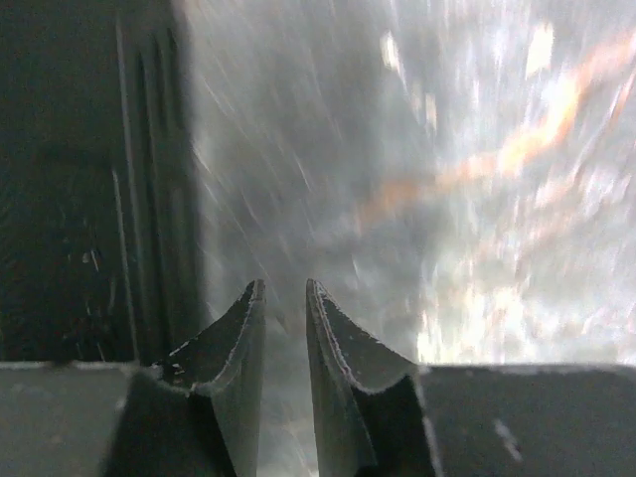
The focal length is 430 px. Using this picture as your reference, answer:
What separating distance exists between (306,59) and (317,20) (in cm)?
1.4

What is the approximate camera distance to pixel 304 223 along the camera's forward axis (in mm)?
163

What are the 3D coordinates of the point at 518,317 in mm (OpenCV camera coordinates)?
(70, 28, 155)

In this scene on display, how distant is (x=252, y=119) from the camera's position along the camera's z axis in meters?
0.16

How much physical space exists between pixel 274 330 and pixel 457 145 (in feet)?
0.32

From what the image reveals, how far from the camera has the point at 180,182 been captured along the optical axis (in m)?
0.17

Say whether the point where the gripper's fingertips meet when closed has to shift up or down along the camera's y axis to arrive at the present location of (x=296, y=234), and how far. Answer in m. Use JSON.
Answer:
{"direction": "up", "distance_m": 0.019}

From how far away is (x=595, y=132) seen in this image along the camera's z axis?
14.7 centimetres

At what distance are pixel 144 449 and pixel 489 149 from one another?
0.477 ft

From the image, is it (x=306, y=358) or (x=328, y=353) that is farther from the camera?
(x=306, y=358)

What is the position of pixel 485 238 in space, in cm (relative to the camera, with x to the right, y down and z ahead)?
(5.8, 0.0, 15.4)

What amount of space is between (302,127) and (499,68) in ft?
0.23

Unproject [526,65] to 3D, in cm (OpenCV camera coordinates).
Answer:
(7.0, -5.8, 14.8)

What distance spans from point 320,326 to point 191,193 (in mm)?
93

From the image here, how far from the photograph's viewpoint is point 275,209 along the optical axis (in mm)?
164

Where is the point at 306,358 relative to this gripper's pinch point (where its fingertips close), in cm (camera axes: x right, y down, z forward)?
(0.6, 2.9, 1.8)

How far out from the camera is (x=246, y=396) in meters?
0.08

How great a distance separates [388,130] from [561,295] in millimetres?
83

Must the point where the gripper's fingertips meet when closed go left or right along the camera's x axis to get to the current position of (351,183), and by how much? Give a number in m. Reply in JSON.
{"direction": "right", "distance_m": 0.023}

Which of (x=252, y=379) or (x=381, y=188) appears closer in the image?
(x=252, y=379)

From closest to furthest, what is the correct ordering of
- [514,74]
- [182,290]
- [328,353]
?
[328,353] < [514,74] < [182,290]

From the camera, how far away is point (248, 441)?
89 millimetres

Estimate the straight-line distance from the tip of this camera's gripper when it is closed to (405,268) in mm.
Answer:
44

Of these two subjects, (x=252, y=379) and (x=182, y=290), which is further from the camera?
(x=182, y=290)

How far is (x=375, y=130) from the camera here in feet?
0.52

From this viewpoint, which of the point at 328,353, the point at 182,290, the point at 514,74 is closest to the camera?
the point at 328,353

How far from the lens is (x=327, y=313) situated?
0.355ft
